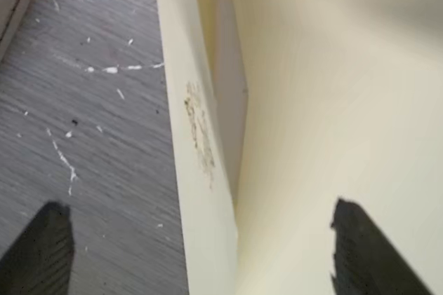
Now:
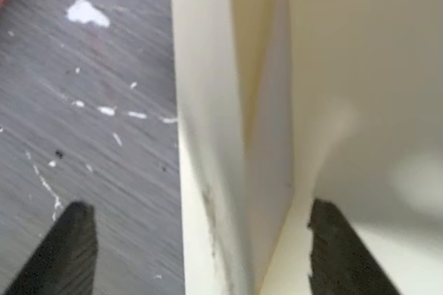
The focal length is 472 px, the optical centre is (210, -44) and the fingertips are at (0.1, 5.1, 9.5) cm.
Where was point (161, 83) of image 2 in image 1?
[150, 35]
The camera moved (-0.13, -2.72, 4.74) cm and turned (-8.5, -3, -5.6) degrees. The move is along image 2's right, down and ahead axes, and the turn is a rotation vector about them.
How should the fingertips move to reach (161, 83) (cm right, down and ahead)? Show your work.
Same point in image 1: (150, 35)
Lens distortion: small
Without the rotation = (150, 35) rotated by (8.5, 3, 5.6) degrees = (172, -41)
Shift in y = -41 - 83 = -124 px
Pixels from centre = -41 - (-44) = 3 px
Depth = (focal length * move down - pixels from centre * move ahead) / shift = (472 * (-2.72) - 3 * 4.74) / (-124) = (-1283.84 - 14.22) / (-124) = -1298.06 / (-124) = 10.5 cm
Right of the camera ≈ -1.1 cm
Down from the camera ≈ 2.6 cm
From the fingertips = (right, down, depth) - fingertips = (-1.1, 2.6, 10.5) - (0.1, 5.1, 9.5) = (-1.2, -2.5, 1.0) cm
Between the fingers? no
